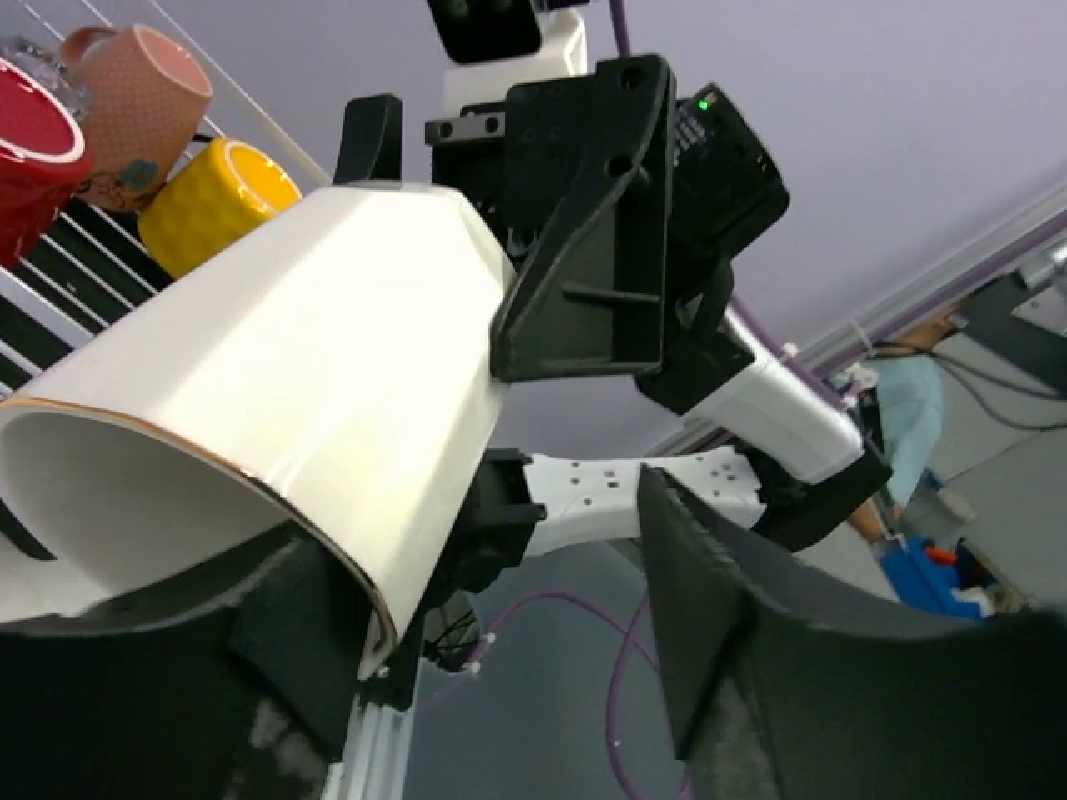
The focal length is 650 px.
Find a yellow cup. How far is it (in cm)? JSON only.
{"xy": [230, 187], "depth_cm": 43.0}
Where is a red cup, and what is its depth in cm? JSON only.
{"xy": [45, 159], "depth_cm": 29.8}
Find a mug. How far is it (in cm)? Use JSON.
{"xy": [150, 87], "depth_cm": 39.7}
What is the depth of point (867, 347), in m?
0.723
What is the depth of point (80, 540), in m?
0.131
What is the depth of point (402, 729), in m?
0.442
